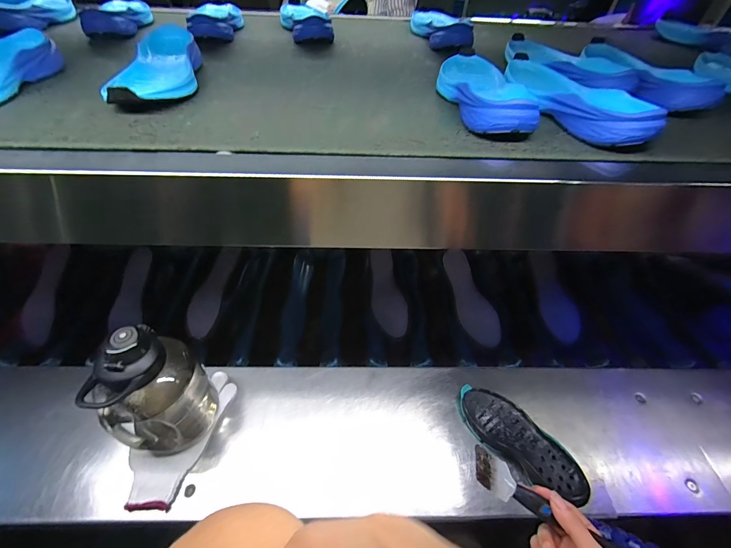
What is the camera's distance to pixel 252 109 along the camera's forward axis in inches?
17.62

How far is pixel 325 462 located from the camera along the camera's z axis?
21.53 inches

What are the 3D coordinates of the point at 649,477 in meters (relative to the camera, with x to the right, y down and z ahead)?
(0.455, 0.327, 0.543)

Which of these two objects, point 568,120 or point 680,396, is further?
point 680,396

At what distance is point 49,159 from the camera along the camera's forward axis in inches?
13.01

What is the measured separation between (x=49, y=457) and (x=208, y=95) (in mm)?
587

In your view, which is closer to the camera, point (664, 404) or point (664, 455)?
point (664, 455)

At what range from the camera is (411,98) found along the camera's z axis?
50.2 centimetres

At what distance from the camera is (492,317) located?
0.732m

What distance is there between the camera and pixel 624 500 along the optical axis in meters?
0.513

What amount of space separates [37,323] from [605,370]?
1143mm

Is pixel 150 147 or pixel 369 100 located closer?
pixel 150 147

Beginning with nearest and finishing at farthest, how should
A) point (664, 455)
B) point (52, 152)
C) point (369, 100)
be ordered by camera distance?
point (52, 152)
point (369, 100)
point (664, 455)

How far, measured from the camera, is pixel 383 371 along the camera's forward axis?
63.0 centimetres

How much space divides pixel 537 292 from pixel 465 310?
0.607ft

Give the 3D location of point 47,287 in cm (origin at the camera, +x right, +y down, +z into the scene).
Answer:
(-67.2, 3.0, 71.5)

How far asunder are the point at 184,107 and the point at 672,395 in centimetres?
94.1

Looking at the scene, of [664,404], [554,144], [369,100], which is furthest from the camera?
[664,404]

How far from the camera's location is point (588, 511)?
517 millimetres

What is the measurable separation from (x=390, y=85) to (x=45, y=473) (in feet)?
2.562

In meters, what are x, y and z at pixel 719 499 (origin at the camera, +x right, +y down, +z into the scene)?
(0.552, 0.354, 0.529)

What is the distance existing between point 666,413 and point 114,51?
120.1 centimetres

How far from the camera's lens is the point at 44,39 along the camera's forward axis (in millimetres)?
503
